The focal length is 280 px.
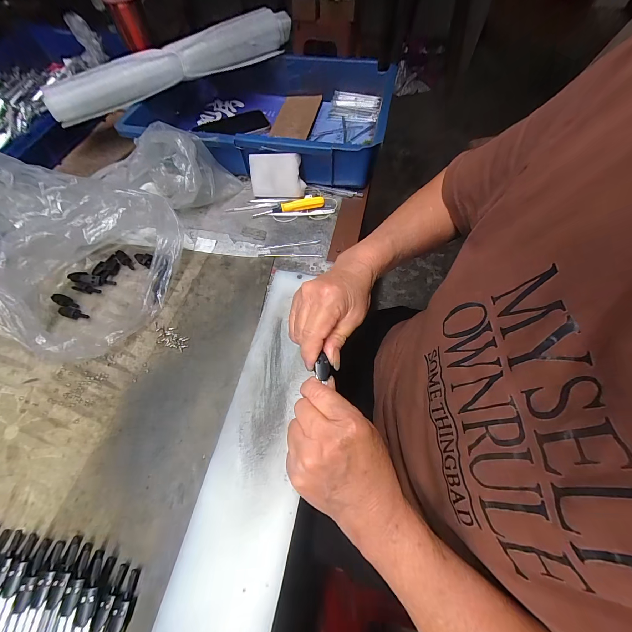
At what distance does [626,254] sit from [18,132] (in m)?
0.740

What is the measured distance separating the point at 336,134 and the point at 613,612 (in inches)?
24.94

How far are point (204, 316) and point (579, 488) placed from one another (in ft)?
1.209

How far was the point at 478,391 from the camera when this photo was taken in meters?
0.197

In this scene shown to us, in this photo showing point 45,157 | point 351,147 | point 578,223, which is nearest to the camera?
point 578,223

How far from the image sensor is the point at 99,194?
0.362 m

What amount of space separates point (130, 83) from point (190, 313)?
1.300 feet

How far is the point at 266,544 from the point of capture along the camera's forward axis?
0.247 meters

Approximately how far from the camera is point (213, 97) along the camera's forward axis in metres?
0.586

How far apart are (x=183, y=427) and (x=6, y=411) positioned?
0.661ft

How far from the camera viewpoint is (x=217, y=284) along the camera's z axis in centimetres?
38.9

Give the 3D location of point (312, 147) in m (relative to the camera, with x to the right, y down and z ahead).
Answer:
(-0.004, -0.243, 0.405)

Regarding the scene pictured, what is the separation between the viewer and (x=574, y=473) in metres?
0.140

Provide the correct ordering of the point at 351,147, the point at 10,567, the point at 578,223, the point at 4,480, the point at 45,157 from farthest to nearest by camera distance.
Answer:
the point at 45,157 > the point at 351,147 > the point at 4,480 > the point at 10,567 > the point at 578,223

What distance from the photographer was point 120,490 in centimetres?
27.6

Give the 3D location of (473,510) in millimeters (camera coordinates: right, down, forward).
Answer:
(105, 130, 188)

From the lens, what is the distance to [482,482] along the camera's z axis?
182mm

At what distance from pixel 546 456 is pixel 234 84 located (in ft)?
2.335

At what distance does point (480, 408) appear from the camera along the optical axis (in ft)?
0.637

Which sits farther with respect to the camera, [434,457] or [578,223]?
[434,457]

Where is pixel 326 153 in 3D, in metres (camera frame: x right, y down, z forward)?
(0.015, -0.236, 0.410)

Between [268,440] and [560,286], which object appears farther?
[268,440]

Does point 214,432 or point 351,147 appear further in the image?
point 351,147
